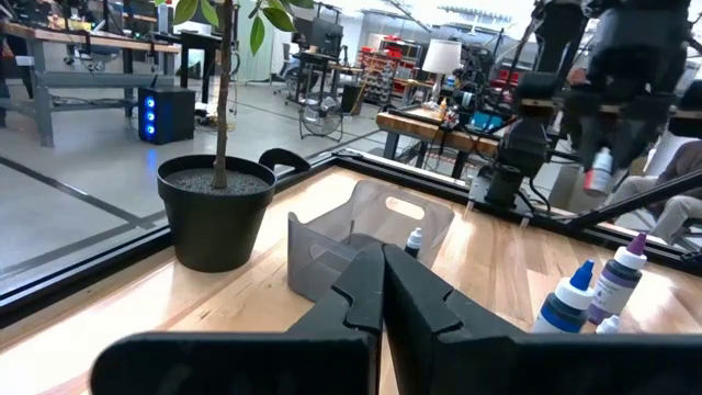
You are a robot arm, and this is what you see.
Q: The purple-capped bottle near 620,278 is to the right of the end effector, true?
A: yes
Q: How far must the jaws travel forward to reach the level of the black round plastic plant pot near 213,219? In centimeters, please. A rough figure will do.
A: In the pointing direction, the distance still to close between the jaws and the black round plastic plant pot near 213,219 is 22 cm.
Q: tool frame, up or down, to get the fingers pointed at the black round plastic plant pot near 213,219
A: For pointing at the black round plastic plant pot near 213,219, the required vertical shift in the gripper's frame is down.
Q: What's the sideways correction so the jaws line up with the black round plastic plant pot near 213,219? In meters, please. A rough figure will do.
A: The left/right displacement of the black round plastic plant pot near 213,219 relative to the tool tip is 0.15 m left.
